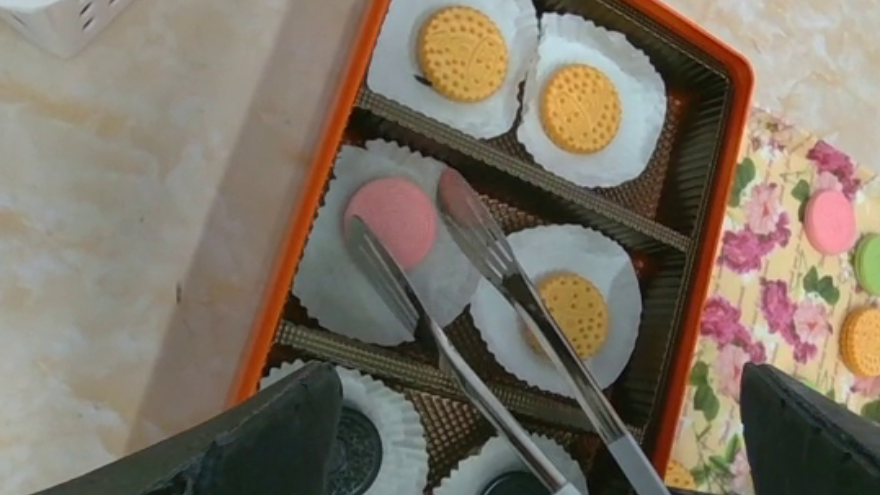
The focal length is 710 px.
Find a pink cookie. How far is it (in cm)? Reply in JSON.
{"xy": [394, 219], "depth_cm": 33.9}
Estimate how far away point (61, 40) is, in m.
0.27
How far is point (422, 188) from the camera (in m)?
0.34
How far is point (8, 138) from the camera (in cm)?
27.9
